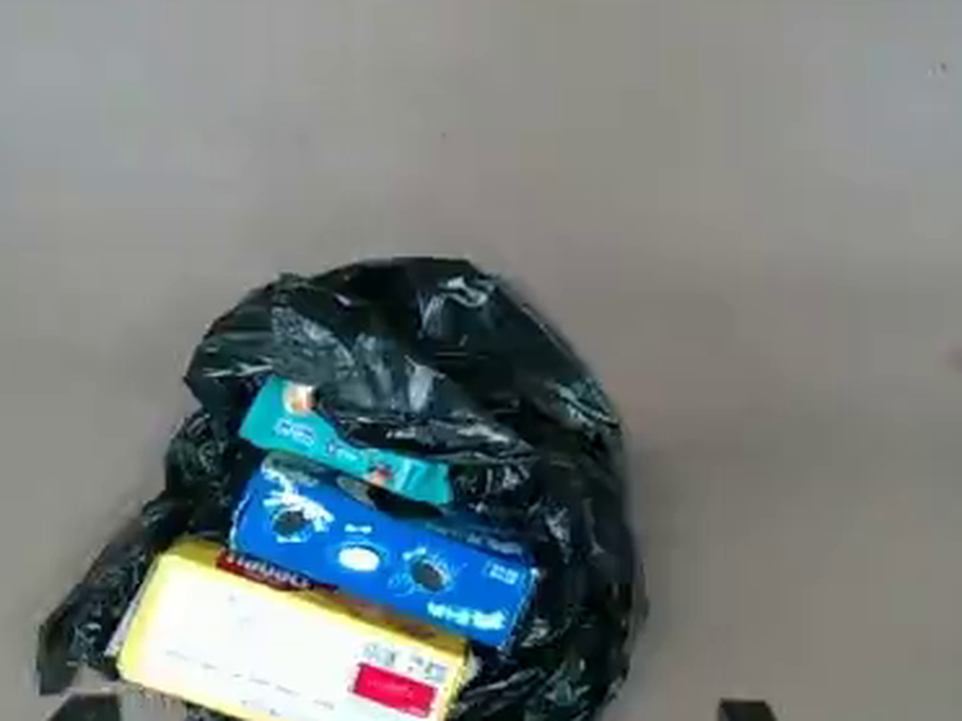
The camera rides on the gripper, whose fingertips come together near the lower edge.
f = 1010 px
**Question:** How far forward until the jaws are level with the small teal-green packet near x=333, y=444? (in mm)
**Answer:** 403

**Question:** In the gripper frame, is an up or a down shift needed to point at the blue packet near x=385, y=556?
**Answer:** down

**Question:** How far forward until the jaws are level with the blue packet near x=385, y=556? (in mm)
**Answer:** 424

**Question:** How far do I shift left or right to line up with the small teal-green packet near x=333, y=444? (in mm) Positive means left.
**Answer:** 80

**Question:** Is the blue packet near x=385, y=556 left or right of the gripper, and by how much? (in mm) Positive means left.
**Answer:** 54

